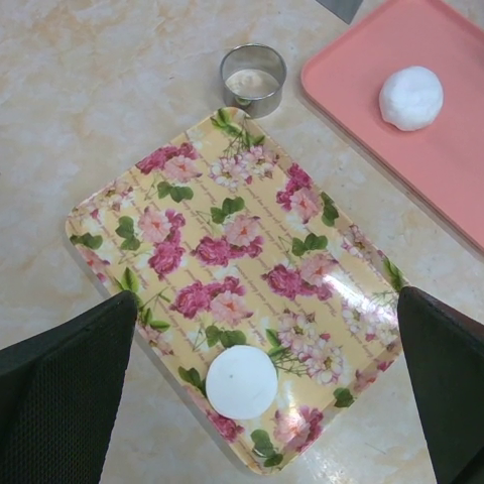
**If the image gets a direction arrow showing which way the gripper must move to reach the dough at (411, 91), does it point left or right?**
Right

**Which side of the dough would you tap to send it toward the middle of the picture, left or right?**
Right

